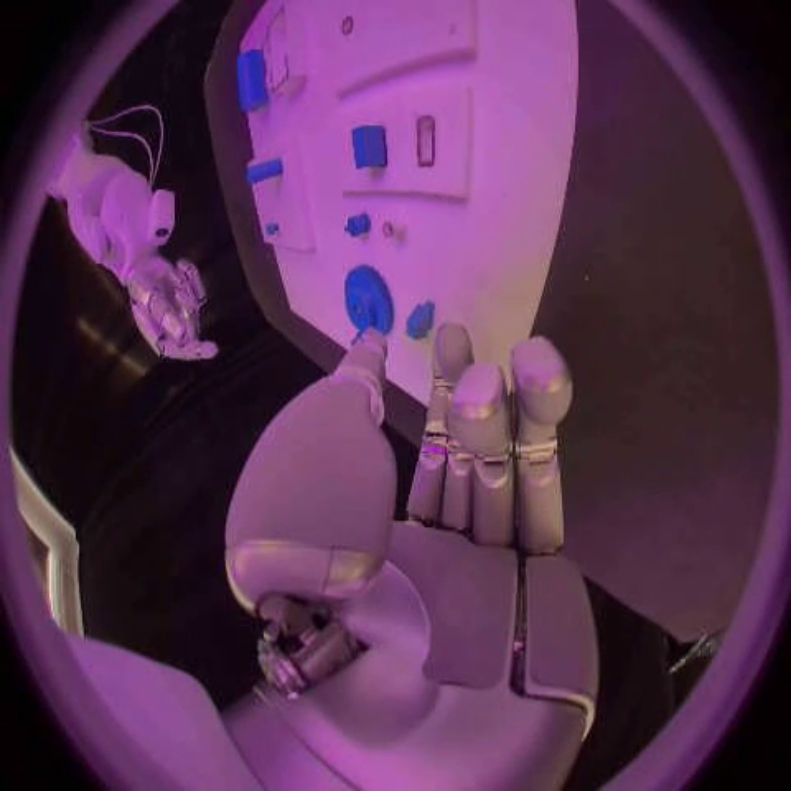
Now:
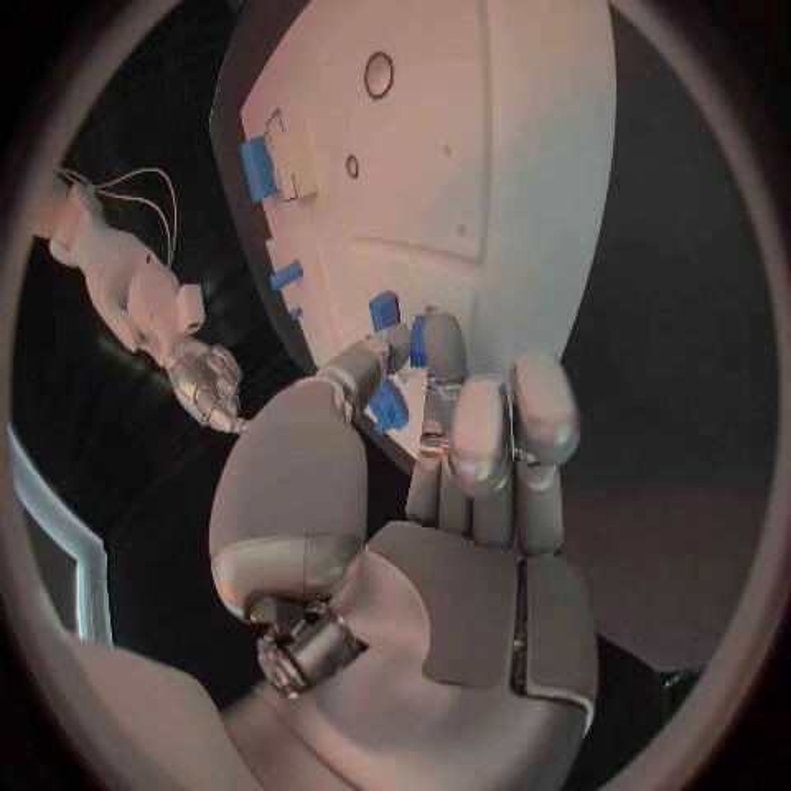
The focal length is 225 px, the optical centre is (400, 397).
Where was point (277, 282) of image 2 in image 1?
[254, 175]
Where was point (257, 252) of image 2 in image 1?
[238, 190]
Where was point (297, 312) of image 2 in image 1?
[272, 229]
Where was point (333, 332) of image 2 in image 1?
[309, 233]
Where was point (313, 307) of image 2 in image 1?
[290, 211]
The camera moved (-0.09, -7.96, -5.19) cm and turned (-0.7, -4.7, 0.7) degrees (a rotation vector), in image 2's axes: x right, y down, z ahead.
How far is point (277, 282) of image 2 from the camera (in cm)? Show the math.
Same point in image 1: (254, 175)
Lens distortion: too large to triangulate
Depth by eye ≈ 21.2 cm
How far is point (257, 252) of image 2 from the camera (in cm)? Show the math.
Same point in image 1: (238, 190)
Lens distortion: too large to triangulate
Depth by eye ≈ 35.1 cm
